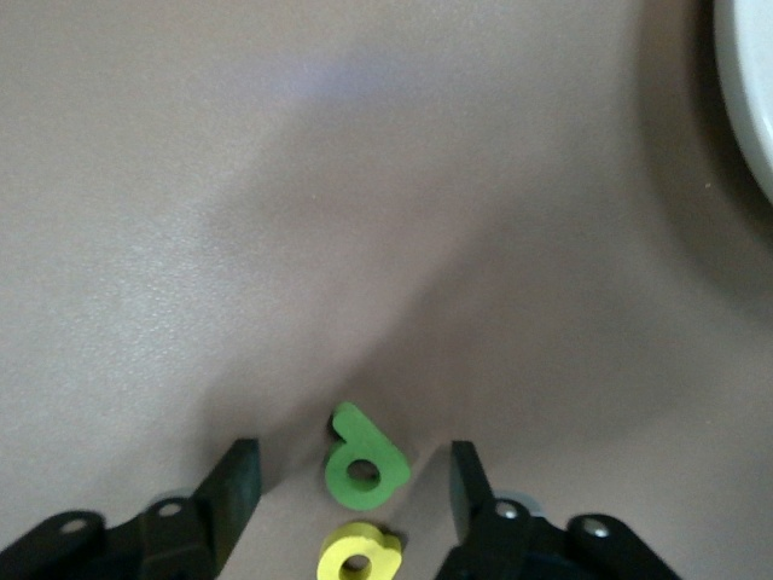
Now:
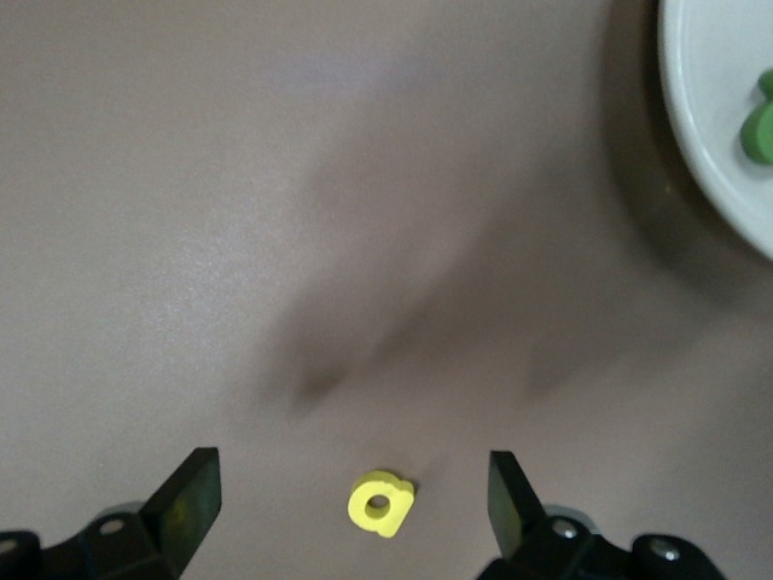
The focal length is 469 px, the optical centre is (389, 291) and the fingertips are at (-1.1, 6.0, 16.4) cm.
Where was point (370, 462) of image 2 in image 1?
[346, 513]
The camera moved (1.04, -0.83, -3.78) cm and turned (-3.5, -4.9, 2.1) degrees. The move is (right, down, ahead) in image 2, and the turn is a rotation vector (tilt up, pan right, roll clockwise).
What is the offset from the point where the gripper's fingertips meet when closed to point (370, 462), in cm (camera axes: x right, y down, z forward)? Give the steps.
In image 1: (346, 513)
Lens distortion: small
Corrected for the turn = (346, 513) rotated by (3.5, 4.9, -2.1) degrees = (394, 479)
Shift in x = 394 - 370 = 24 px
Pixels from centre = 394 - 389 = 5 px
Depth = (focal length · move right - pixels from centre · move ahead) / shift = (469 · 1.04 - 5 · (-3.78)) / 24 = (487.76 - (-18.9)) / 24 = 506.66 / 24 = 21.1 cm
Right of the camera = (x - centre x) · depth / focal length = (370 - 389) · 21.1 / 469 = -0.9 cm
Down from the camera = (y - centre y) · depth / focal length = (462 - 291) · 21.1 / 469 = 7.7 cm
Offset = (right, down, depth) - fingertips = (-0.9, 7.7, 21.1) - (-1.1, 6.0, 16.4) = (0.2, 1.7, 4.7) cm
Between the fingers? no
